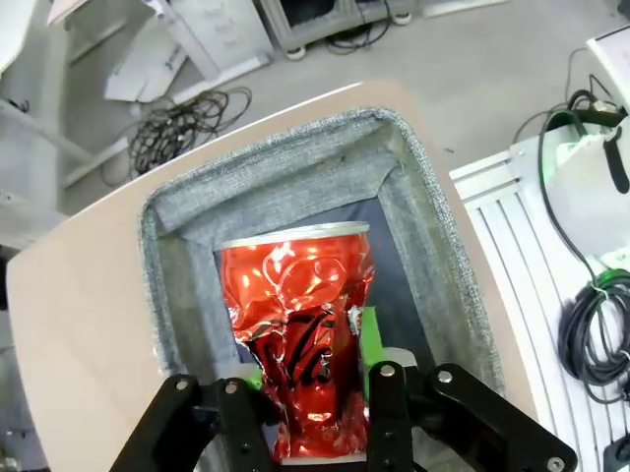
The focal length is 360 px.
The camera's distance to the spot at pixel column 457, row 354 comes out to 26 centimeters.
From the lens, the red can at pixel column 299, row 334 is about 12 centimeters away.
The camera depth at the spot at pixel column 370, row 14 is 130 centimeters.
